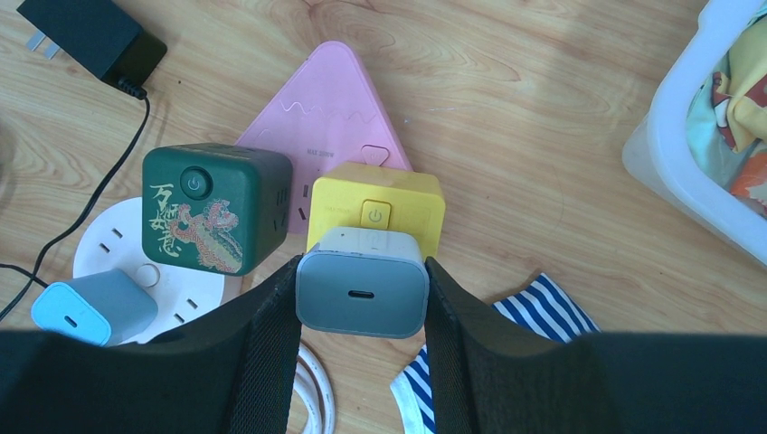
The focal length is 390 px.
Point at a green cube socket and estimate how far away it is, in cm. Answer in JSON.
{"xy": [216, 185], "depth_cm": 17.4}
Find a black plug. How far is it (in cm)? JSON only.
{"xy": [86, 26], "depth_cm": 24.3}
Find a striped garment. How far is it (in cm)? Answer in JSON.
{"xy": [542, 309], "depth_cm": 24.4}
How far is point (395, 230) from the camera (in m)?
0.174
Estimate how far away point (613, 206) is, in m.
0.258
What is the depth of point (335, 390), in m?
0.268
